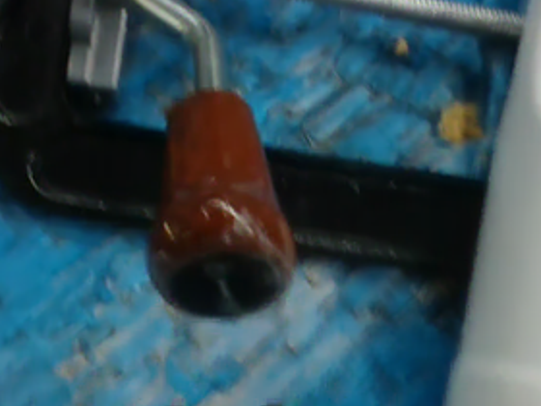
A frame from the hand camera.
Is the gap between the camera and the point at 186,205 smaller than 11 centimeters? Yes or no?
No.
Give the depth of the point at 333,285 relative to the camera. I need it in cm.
40.1 centimeters.
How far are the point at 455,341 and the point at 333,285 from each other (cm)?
6.0 centimeters.
